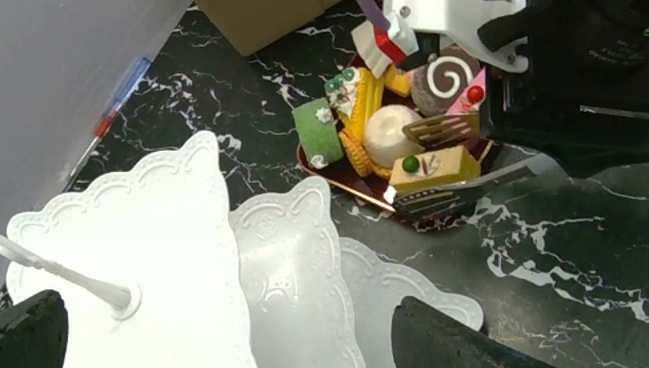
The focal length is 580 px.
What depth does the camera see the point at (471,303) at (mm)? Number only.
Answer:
460
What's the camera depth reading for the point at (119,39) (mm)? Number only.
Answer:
725
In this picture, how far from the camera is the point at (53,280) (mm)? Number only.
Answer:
303
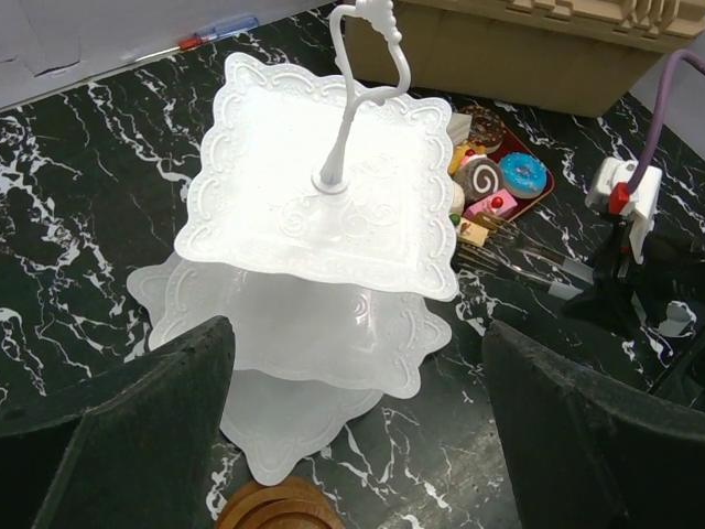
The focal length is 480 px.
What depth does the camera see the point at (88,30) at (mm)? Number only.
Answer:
575
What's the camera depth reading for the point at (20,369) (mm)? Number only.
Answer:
437
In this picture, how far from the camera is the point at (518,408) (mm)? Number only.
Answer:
113
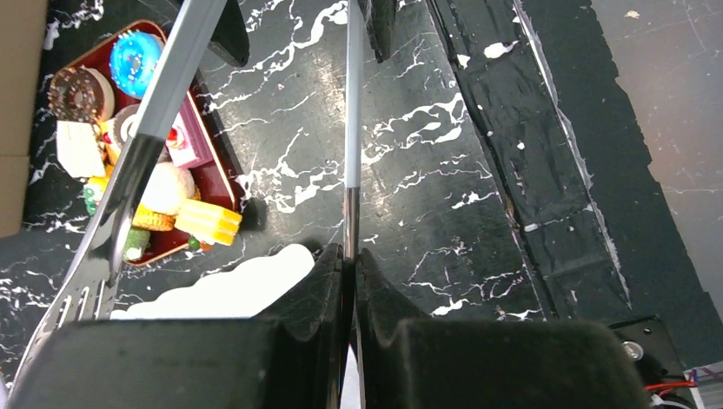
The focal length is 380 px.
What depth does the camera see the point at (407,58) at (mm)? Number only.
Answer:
361
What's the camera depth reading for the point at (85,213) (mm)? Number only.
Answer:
454
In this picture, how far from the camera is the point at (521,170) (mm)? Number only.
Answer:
353
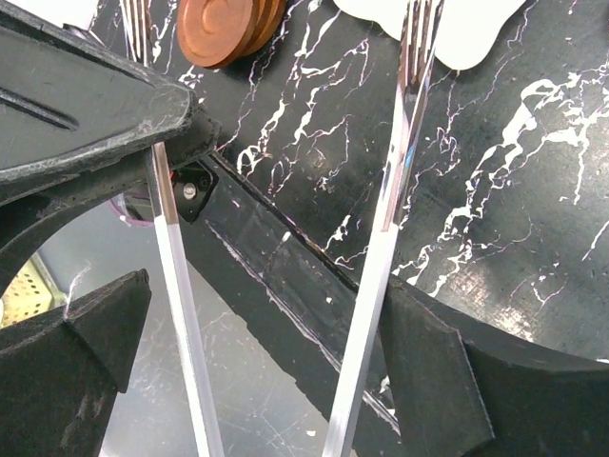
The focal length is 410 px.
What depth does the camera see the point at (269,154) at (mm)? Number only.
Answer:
431
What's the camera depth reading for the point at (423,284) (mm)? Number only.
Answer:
351
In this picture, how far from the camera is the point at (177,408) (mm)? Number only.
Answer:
520
